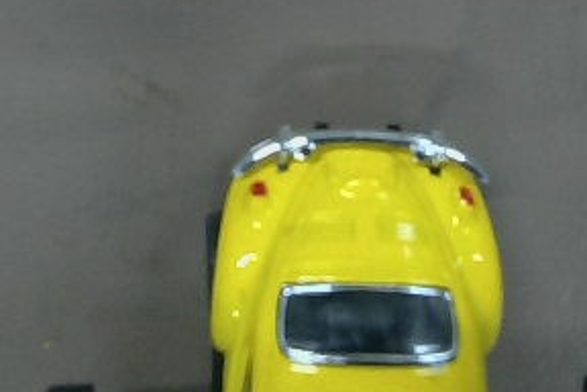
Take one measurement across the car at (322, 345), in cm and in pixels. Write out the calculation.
Real span ≈ 4.3 cm
Edge pixels: (210, 344), (493, 348)
Apparent span = √((493 − 210)² + (348 − 344)²) = 283 px
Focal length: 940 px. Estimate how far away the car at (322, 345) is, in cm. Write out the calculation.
Depth = focal length × real span / apparent span = 940 × 4.3 / 283 = 14.3 cm
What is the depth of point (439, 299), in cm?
13.6
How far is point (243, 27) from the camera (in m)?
0.161
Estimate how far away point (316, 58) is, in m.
0.162
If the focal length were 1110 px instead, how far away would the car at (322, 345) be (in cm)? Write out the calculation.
Depth = focal length × real span / apparent span = 1110 × 4.3 / 283 = 16.9 cm
